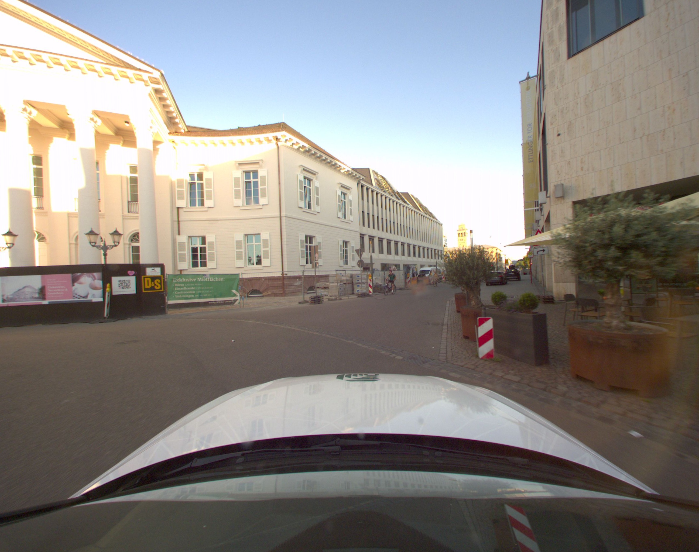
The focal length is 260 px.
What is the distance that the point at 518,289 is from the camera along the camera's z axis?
1919 centimetres

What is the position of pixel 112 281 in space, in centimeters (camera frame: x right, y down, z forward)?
(-1085, 33, 1173)

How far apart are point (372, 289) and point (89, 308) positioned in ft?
49.9

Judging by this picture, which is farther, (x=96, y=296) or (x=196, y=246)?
(x=196, y=246)

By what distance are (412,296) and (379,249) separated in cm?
1865

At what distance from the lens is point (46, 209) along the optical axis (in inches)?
708

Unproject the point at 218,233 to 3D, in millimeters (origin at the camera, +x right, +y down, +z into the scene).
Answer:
(-11256, -3303, 21571)

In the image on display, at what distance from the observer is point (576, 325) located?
386cm

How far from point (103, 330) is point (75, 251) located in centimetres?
1547

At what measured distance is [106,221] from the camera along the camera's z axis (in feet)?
62.3

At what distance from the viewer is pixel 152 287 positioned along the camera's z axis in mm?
12675

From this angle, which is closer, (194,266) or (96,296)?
(96,296)

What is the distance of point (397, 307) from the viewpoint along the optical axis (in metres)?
12.5

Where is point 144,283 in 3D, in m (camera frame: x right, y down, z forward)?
(-10.06, 0.44, 12.52)

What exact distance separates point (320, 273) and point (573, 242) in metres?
21.9

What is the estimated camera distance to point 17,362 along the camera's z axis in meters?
4.95

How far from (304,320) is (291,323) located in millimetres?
753

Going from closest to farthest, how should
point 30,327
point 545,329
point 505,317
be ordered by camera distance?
point 545,329 < point 505,317 < point 30,327

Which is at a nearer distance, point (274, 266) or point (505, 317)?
point (505, 317)

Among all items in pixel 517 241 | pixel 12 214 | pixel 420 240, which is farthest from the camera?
pixel 420 240

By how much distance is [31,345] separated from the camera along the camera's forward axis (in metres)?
6.63

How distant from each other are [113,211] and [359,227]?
2178cm

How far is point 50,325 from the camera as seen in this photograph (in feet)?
35.9
